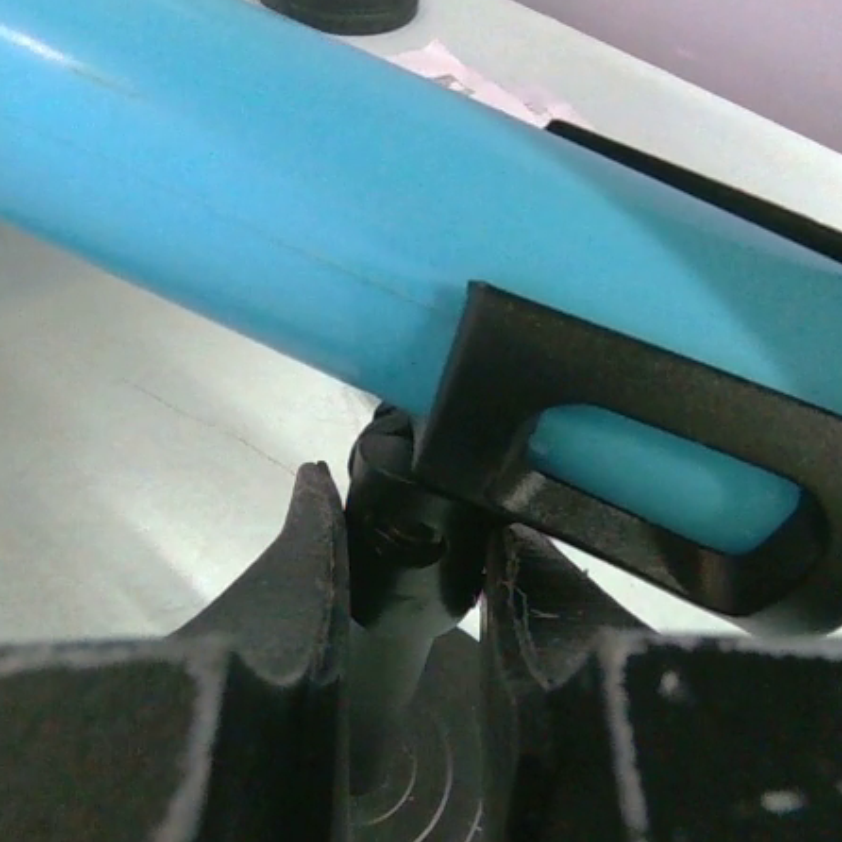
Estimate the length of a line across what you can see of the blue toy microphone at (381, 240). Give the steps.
Actual size ≈ 3.3 cm
Edge pixels: (328, 372), (444, 89)
Size in pixels = √((444 − 328)² + (372 − 89)²) = 306 px
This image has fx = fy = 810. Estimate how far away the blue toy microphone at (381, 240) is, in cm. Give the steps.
Distance = focal length × actual size ÷ size in pixels = 810 × 3.3 ÷ 306 = 8.7 cm
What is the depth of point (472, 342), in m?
0.078
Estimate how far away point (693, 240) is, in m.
0.083
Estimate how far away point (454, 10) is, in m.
0.588
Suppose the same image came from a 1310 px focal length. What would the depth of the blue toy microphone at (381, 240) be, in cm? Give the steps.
Distance = focal length × actual size ÷ size in pixels = 1310 × 3.3 ÷ 306 = 14.1 cm
